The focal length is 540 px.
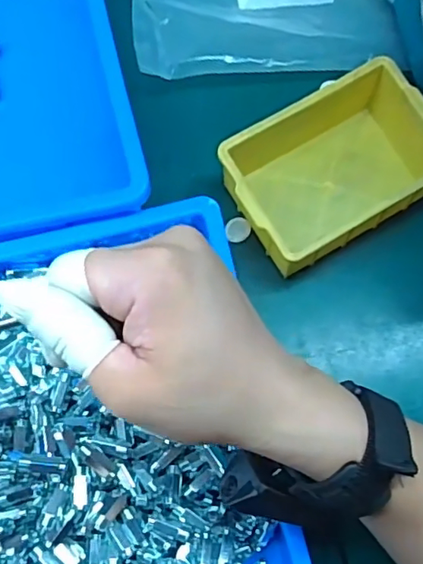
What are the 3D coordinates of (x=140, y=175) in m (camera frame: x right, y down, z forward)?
(-0.044, -0.064, 0.389)

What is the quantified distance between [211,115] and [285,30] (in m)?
0.113

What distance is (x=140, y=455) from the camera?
35.4 cm

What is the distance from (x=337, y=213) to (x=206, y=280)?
0.803ft

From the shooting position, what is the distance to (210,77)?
1.488 feet

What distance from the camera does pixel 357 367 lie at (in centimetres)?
40.4

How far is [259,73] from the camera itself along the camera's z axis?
0.458 m

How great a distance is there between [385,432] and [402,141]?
0.883 feet

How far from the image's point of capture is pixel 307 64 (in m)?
0.467

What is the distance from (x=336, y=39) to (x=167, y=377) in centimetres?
39.4

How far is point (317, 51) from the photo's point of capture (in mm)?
484

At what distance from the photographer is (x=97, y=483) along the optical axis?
33.9 cm

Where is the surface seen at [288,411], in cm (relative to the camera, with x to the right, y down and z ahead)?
(3.4, 5.8, 22.9)

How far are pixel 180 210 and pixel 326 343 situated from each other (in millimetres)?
146

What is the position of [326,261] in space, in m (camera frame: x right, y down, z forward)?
(0.093, -0.011, 0.433)

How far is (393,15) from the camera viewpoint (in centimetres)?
49.9

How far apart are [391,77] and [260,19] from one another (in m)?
0.136

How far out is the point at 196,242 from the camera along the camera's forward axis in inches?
9.25
